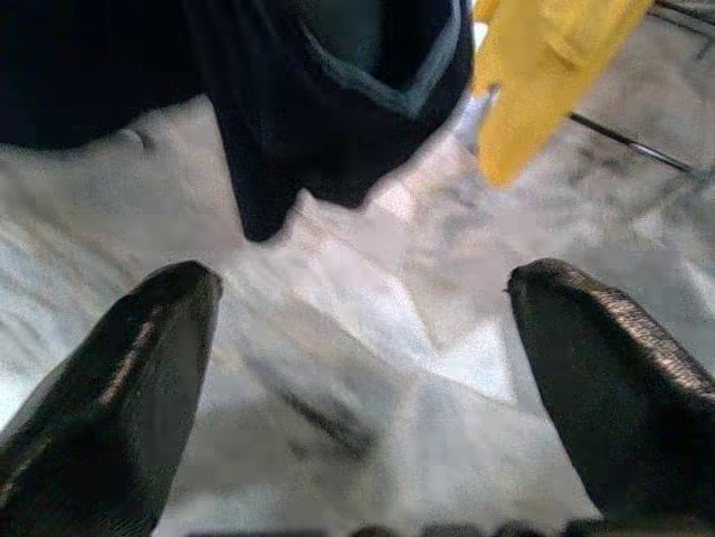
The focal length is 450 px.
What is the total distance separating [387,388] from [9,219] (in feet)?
2.49

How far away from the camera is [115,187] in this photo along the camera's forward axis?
0.89 metres

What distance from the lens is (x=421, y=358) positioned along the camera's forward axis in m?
0.78

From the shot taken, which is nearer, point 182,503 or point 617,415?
point 617,415

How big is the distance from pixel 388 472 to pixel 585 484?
2.199 feet

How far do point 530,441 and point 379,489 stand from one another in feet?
0.84

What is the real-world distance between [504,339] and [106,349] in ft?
2.66

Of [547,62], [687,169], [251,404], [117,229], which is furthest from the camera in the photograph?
[687,169]

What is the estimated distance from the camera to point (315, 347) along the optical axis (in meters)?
0.77

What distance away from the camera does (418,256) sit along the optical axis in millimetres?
875

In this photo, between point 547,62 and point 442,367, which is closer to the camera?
point 547,62

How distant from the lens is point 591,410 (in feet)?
0.24

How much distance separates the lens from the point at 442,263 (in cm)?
87.2

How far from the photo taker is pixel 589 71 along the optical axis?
0.55 metres

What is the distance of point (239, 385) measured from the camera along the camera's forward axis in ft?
2.37

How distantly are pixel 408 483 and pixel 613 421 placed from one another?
0.69m

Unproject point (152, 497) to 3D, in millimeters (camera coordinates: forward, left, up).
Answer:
(67, 31, -34)

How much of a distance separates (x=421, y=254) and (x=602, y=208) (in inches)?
16.72

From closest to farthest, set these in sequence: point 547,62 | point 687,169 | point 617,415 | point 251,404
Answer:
point 617,415
point 547,62
point 251,404
point 687,169

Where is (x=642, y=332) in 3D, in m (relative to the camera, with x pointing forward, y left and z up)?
(0.065, -0.041, -0.010)

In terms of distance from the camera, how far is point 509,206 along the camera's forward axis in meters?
0.95

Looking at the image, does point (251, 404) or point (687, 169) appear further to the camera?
point (687, 169)

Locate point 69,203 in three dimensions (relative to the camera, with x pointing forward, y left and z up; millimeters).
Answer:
(863, 555, 118)
